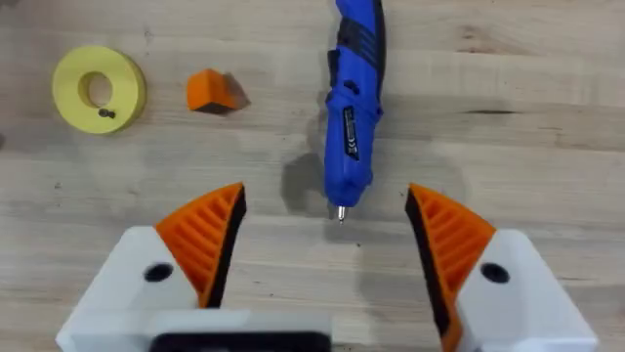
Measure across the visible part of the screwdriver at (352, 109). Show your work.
Real size ≈ 5.4 cm
Endpoints: (326, 109), (381, 111)
Size in the image = √((381 − 326)² + (111 − 109)²) = 55 px
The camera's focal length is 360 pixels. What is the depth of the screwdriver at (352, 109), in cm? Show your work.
Distance = focal length × real size ÷ size in the image = 360 × 5.4 ÷ 55 = 35.3 cm
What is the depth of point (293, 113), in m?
0.38
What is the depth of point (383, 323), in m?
0.40
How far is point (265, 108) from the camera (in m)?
0.38
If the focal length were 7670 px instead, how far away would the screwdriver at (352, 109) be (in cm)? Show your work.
Distance = focal length × real size ÷ size in the image = 7670 × 5.4 ÷ 55 = 753.1 cm
